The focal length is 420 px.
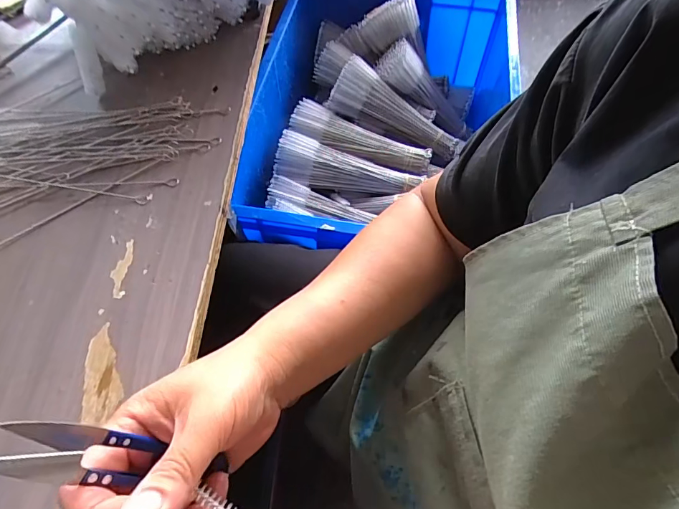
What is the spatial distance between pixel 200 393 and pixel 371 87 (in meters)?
0.643

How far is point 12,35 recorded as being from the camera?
0.511 meters

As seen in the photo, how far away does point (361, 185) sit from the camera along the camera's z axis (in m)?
0.676

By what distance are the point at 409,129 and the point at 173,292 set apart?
54.8 centimetres

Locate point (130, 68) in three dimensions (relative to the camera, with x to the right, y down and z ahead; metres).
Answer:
(-0.200, -0.180, 0.415)

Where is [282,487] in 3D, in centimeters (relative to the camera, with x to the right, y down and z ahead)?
(-11.1, 45.9, 82.8)

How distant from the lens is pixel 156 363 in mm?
326

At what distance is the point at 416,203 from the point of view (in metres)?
0.355

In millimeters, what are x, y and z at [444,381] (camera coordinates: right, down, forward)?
(77, 92, 300)

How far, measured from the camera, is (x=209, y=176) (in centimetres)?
40.4

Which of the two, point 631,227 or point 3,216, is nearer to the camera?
point 631,227

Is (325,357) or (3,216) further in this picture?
(3,216)

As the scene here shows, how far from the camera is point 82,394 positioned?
1.038 ft

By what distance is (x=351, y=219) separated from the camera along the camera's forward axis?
65.1cm

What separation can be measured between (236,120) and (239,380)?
29.5 centimetres

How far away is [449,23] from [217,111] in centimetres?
61.8

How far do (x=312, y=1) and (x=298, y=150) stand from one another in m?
0.313

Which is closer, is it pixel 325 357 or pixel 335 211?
pixel 325 357

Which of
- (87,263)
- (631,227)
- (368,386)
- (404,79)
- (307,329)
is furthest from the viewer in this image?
(404,79)

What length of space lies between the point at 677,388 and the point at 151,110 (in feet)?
1.543

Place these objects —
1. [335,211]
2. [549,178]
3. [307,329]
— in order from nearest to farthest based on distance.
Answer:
[549,178] → [307,329] → [335,211]

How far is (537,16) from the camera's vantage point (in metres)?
1.554

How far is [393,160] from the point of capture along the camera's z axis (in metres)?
0.716
